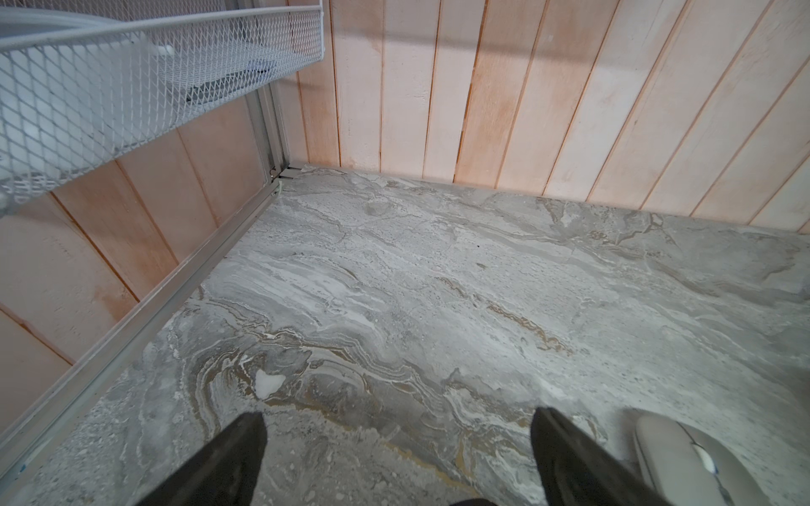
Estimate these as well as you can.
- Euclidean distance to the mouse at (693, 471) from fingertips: 202 millimetres.
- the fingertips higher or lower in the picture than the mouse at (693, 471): Higher.
